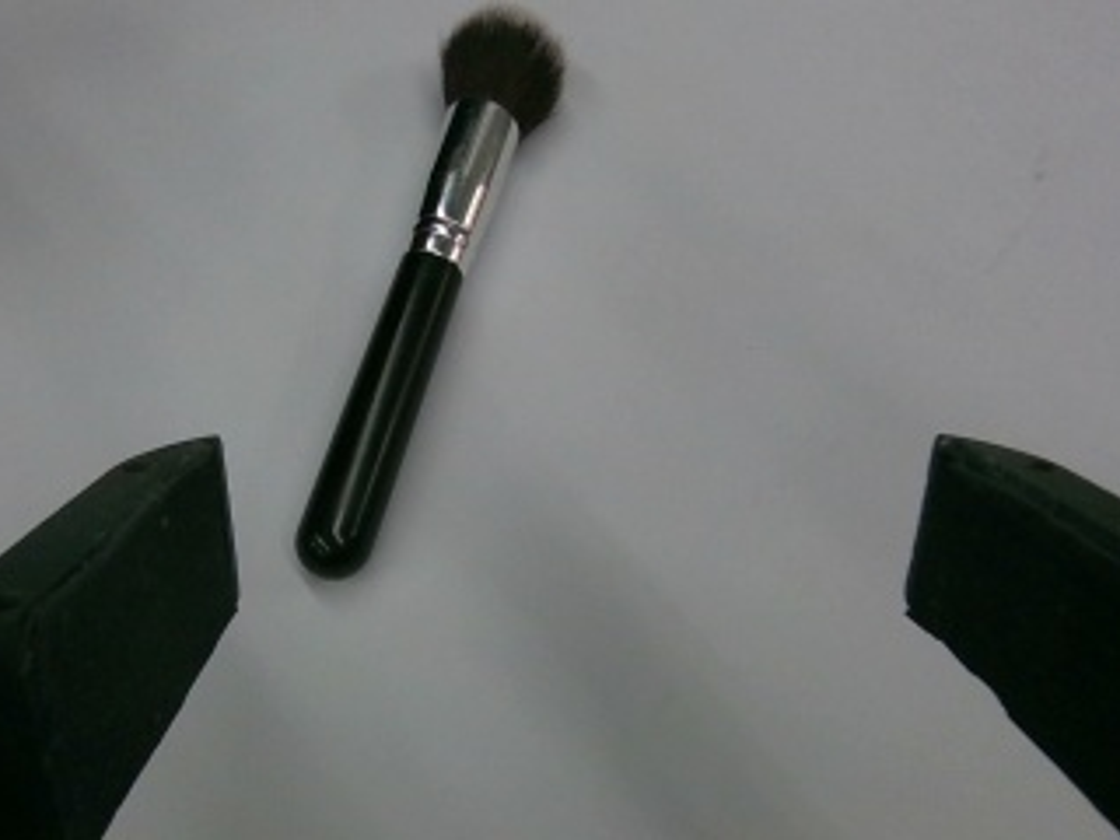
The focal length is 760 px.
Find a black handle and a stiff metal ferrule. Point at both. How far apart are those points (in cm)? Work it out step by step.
Black handle: at (369, 439), depth ≈ 16.5 cm
Stiff metal ferrule: at (477, 141), depth ≈ 20.0 cm
Difference across the image ≈ 8.1 cm
Depth difference = 20.0 − 16.5 = 3.5 cm
Distance = √(difference across the image² + depth difference²) = √(8.1² + 3.5²) = 8.8 cm
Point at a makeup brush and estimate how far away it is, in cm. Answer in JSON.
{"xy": [498, 54], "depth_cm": 20.4}
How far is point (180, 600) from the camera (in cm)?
8.0
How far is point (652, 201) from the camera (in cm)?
21.5
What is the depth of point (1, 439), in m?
0.174
